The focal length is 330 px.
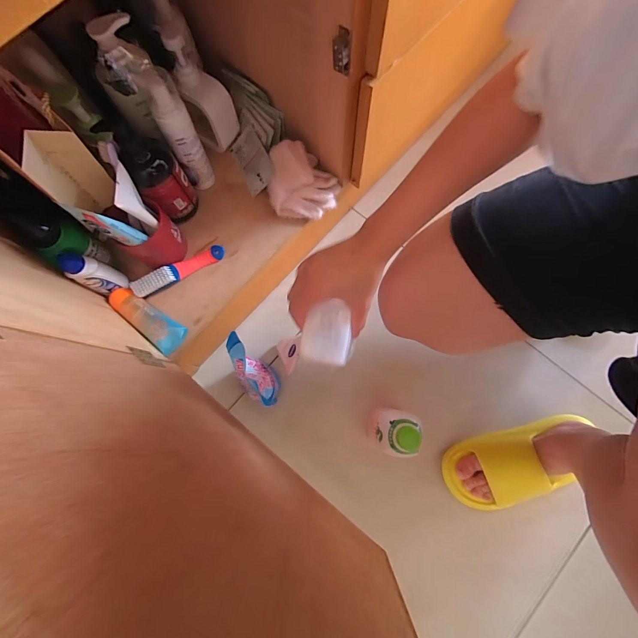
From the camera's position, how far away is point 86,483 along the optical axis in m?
0.17

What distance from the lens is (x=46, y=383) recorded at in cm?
22.5

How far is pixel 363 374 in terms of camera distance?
630 mm

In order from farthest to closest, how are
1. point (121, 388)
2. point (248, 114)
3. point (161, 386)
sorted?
point (248, 114) → point (161, 386) → point (121, 388)

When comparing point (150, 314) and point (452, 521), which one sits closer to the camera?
point (150, 314)

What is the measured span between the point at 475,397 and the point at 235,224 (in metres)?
0.55

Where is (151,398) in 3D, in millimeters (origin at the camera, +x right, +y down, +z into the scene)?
(-172, 82, 339)

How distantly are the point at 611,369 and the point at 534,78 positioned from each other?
37.5cm

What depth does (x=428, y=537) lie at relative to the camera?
23.33 inches

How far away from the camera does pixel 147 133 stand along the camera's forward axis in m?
0.49

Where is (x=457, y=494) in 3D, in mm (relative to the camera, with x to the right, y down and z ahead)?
(237, 301, 565)

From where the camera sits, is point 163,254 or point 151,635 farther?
point 163,254

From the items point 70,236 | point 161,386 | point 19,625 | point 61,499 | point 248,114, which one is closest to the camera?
point 19,625

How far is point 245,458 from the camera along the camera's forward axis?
15.14 inches

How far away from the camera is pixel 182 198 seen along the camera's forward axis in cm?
51.9

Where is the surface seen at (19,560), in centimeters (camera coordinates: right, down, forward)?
(-10.7, 8.6, 11.7)

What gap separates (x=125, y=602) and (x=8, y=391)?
13.8cm

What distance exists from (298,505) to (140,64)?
571 mm

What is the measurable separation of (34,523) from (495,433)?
0.65 metres

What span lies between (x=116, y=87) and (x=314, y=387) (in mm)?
530

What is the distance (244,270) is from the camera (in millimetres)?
558

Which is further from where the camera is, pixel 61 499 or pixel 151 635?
pixel 61 499

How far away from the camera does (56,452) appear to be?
0.580ft
